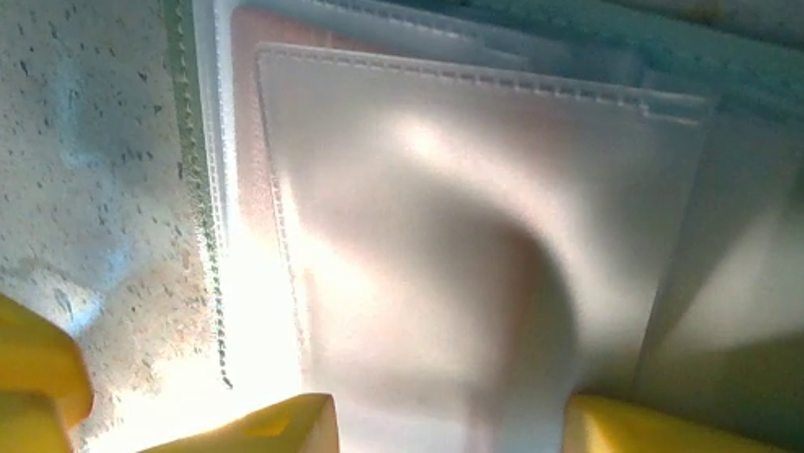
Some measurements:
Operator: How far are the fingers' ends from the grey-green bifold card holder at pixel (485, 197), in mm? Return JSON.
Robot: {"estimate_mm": 35}
